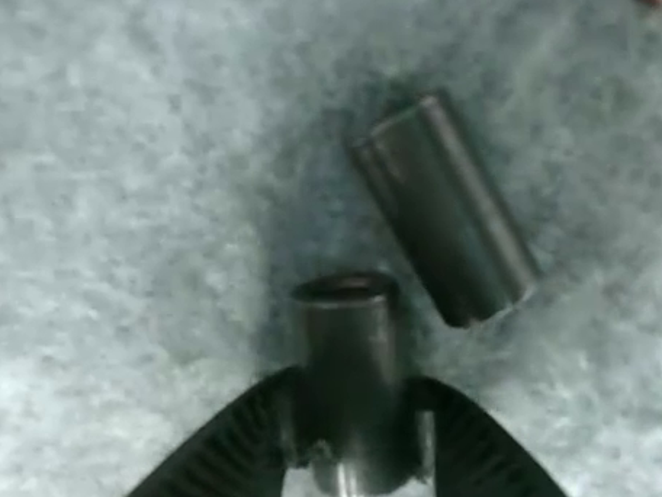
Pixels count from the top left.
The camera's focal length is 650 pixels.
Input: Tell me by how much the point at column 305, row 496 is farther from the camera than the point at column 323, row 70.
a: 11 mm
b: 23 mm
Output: b
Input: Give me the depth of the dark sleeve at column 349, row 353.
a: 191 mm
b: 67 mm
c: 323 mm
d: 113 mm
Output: d
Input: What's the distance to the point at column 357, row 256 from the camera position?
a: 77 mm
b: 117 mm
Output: b
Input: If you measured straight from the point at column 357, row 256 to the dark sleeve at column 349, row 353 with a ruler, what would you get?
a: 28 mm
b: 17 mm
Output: b
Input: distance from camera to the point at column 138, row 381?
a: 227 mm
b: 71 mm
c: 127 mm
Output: c
